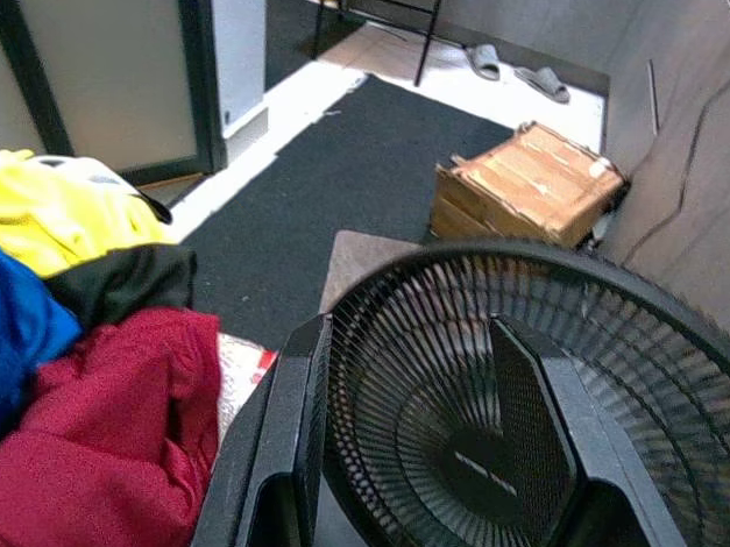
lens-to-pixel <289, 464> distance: 7.0 centimetres
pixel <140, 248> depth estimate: 30.5 centimetres
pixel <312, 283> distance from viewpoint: 93.9 centimetres
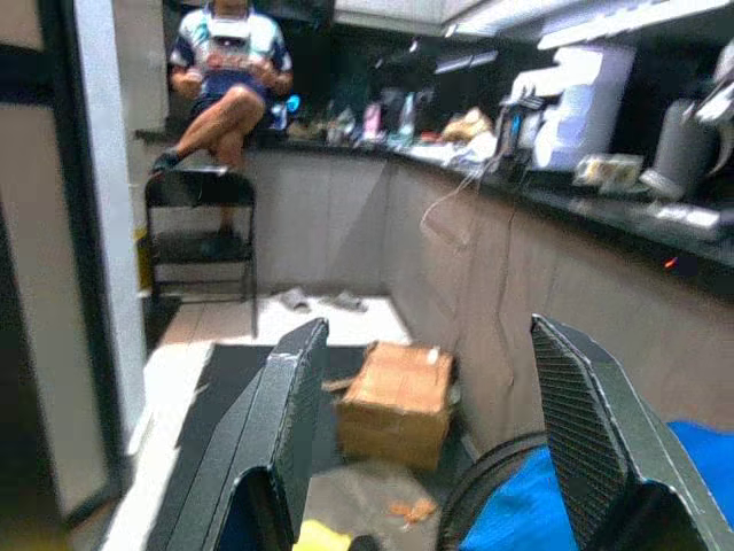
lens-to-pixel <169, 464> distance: 116.6 centimetres
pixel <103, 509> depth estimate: 102.7 centimetres
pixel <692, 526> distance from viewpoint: 6.2 centimetres
